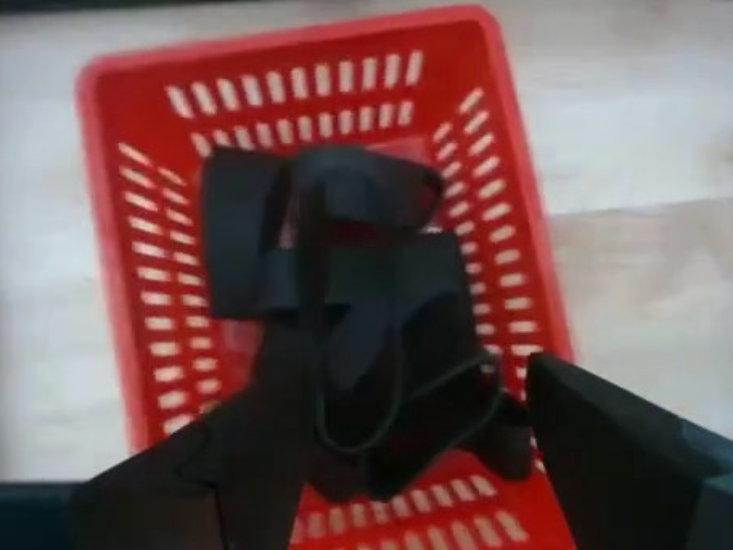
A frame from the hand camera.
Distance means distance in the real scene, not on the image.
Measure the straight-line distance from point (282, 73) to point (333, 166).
3.2cm
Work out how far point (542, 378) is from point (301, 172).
8.6cm
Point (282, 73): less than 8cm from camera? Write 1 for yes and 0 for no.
0
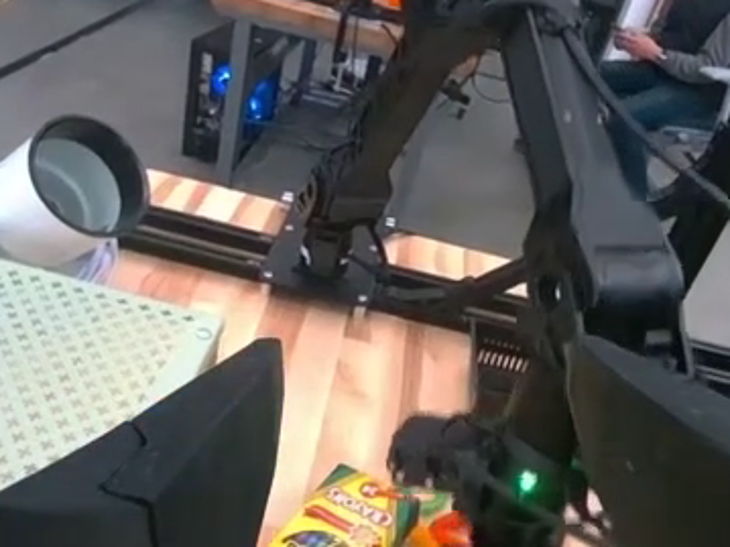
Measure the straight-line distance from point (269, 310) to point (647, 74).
264.7cm
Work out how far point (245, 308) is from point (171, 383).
29.5cm
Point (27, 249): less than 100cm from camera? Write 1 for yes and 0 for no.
1
